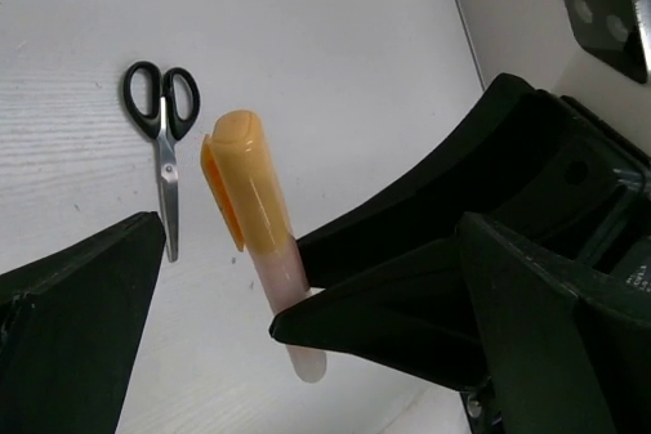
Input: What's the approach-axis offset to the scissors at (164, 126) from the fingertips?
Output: 195 millimeters more.
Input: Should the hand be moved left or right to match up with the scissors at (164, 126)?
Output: Left, as far as I can tell.
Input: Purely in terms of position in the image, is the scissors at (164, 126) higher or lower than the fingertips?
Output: The scissors at (164, 126) is higher in the image.
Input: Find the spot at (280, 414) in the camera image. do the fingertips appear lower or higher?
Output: The fingertips are higher in the camera image.
